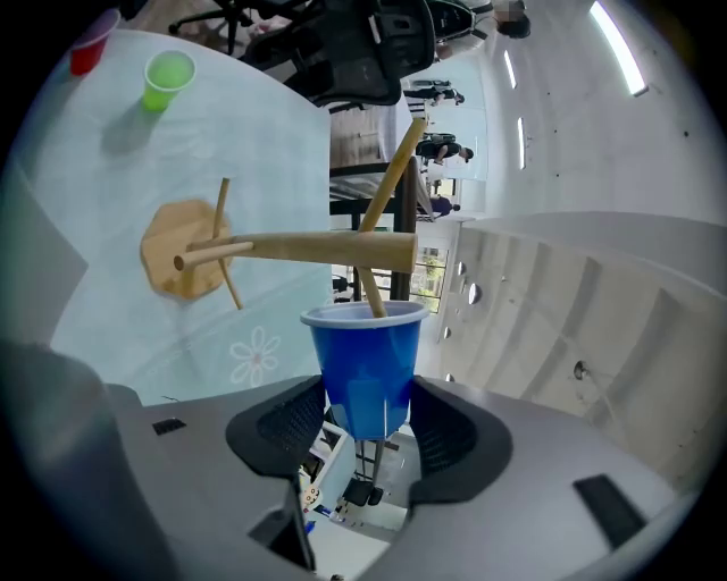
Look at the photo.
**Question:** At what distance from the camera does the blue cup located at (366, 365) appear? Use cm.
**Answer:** 8.8 cm or so.

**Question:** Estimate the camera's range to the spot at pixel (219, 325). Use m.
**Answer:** Close to 0.273 m.

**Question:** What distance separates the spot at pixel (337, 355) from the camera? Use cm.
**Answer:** Its depth is about 9.0 cm.

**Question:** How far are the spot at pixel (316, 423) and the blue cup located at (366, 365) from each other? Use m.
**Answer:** Close to 0.055 m.

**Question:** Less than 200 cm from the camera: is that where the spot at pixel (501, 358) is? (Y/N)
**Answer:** N

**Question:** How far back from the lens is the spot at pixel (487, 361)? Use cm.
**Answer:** Looks like 423.7 cm.

